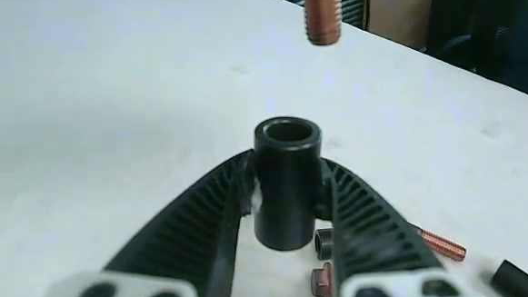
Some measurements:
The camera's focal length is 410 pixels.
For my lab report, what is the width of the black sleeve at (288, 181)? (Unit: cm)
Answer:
1.9 centimetres.
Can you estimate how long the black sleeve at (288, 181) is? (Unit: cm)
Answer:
4.2 centimetres.
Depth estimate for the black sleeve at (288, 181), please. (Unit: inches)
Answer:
4.8 inches.
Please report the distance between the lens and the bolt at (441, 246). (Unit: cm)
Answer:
25.0 centimetres.
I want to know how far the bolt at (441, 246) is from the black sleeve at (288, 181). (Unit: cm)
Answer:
17.1 centimetres.
